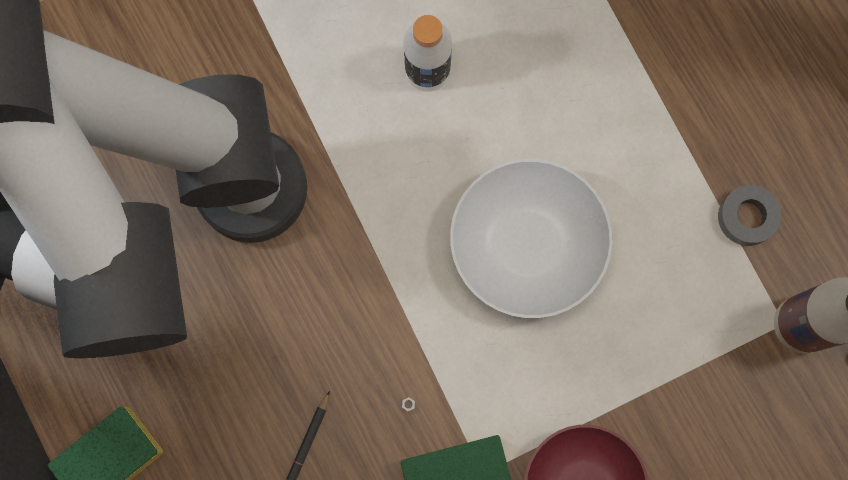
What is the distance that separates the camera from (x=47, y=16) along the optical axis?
126.6 centimetres

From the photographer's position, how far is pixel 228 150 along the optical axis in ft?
3.268

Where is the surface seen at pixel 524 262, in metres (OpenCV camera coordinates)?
(0.108, 0.024, 1.207)

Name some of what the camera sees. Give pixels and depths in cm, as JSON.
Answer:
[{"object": "bottle", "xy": [427, 54], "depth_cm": 115.1}, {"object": "bowl", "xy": [531, 238], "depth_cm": 121.2}]

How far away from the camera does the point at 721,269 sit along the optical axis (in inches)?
47.62

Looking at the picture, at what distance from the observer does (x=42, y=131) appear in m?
0.763

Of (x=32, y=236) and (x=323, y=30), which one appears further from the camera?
(x=323, y=30)

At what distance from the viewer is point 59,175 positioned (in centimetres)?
77.5

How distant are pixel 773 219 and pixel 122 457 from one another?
72.3 centimetres

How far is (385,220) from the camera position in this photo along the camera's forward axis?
4.005 feet

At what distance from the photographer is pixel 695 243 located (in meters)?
1.215

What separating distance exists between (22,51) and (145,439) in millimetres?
523

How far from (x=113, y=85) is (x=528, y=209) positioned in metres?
0.517

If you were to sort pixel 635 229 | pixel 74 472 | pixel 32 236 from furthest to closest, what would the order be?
pixel 635 229 → pixel 74 472 → pixel 32 236

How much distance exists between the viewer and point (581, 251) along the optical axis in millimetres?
1201

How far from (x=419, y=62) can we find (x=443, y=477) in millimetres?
425

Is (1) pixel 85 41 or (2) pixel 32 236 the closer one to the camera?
(2) pixel 32 236

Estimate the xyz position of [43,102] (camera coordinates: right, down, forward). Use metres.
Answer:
(-0.252, -0.091, 0.746)
